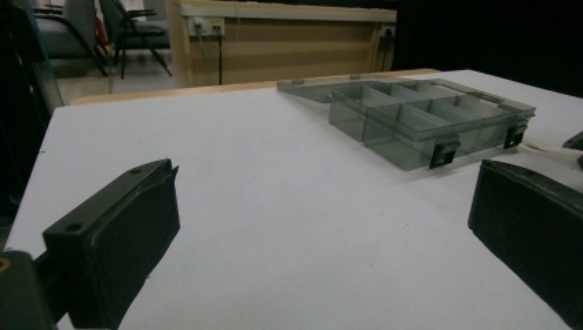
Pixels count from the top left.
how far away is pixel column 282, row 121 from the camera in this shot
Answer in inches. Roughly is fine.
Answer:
14 in
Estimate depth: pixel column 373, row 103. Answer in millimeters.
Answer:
356 mm
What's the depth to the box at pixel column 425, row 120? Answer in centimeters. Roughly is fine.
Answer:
33 cm
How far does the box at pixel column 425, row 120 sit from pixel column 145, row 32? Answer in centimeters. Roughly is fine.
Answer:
295 cm
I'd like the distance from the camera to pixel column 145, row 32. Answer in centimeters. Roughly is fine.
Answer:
263 cm
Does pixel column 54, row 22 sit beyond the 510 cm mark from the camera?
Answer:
No
